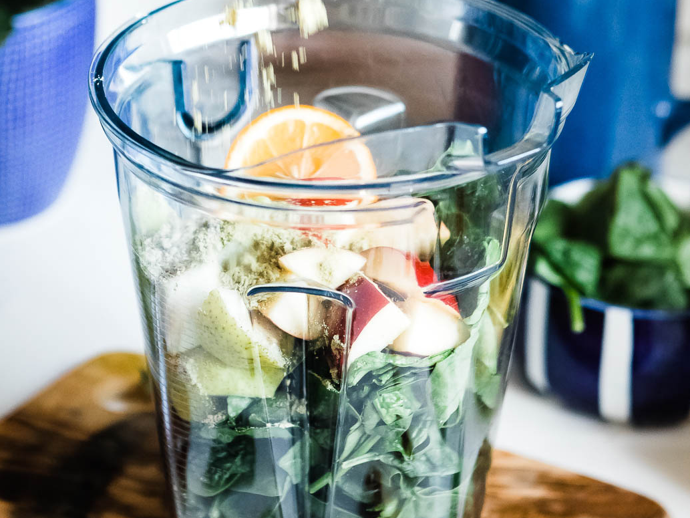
**Question:** Set the gripper width for the red-skinned apple chunk at (369, 318): how wide is it? Tell me briefly.
**Answer:** About 30 millimetres, judging by the image.

**Question:** I want to know how far the red-skinned apple chunk at (369, 318) is from the camera. Tell me briefly.
**Answer:** 559 millimetres, roughly.

